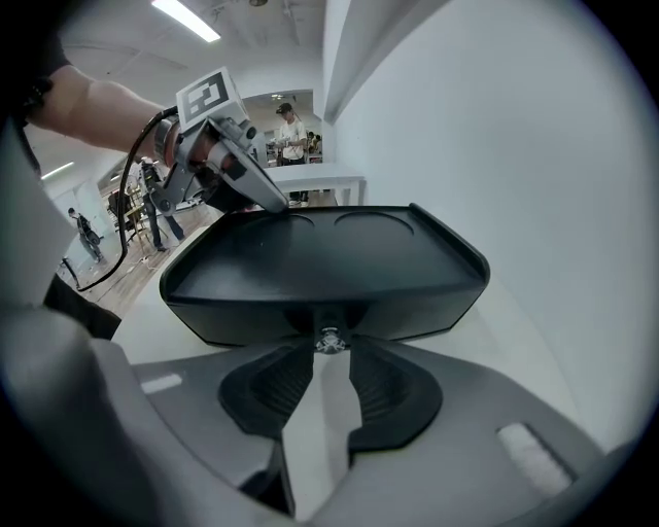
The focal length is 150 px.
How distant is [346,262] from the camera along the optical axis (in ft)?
0.369

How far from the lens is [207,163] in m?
0.126

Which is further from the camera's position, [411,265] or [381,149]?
[381,149]

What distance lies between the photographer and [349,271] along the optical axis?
109 mm

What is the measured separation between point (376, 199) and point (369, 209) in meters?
0.640

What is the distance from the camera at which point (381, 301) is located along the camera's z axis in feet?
0.298

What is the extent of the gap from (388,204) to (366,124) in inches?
22.79

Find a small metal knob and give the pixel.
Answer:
(330,338)

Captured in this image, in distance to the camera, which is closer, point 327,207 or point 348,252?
point 348,252

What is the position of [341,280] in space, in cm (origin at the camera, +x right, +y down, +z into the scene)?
(0.7, 1.4, 10.9)

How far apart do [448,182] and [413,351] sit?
0.374m

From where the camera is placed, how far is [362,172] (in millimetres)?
917

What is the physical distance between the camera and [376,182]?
0.716 m

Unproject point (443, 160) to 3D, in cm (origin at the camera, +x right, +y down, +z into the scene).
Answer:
(25.5, -22.9, 27.2)

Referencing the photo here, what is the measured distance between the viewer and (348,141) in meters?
1.225

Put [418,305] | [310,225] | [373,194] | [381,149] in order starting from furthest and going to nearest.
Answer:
[373,194] → [381,149] → [310,225] → [418,305]

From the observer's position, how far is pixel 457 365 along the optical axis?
0.144 feet

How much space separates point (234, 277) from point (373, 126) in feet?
3.026
